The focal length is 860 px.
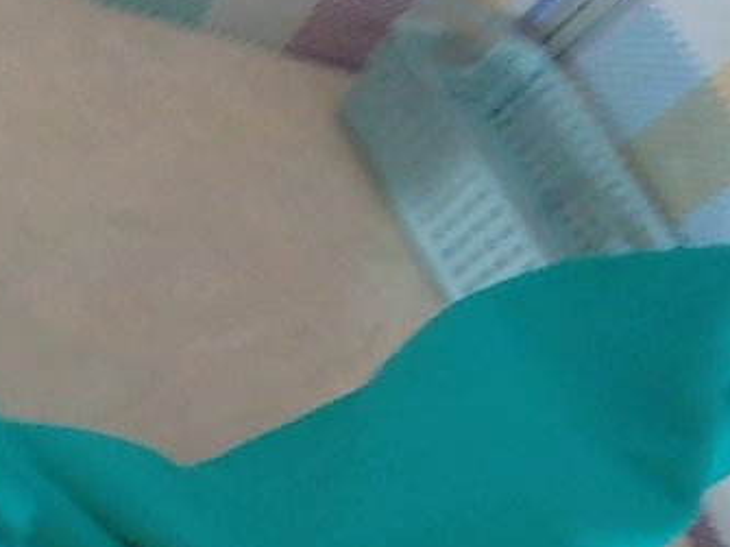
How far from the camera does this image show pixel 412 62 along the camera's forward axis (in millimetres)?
620

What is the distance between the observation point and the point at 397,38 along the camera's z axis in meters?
0.63

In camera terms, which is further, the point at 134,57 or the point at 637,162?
the point at 637,162

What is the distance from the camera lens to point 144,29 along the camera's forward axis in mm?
586

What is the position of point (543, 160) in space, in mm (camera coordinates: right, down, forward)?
(153, -97, 792)

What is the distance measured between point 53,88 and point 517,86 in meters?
0.44

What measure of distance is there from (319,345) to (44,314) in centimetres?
17.6

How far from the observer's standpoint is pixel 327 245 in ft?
1.91

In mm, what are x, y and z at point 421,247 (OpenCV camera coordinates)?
(39, -18, 639)

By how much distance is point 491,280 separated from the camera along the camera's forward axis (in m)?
0.60

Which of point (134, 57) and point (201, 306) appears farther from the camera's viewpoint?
point (134, 57)

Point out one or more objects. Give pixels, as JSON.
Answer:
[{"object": "t-shirt", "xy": [421, 463]}, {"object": "light blue plastic basket", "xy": [497, 157]}]

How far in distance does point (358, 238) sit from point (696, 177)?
1.064 ft

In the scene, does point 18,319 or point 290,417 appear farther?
point 290,417

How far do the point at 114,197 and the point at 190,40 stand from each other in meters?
0.18

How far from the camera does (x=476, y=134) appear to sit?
2.573ft

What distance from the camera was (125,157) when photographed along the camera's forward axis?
50.1 cm

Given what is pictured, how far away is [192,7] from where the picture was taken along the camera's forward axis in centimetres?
63.2
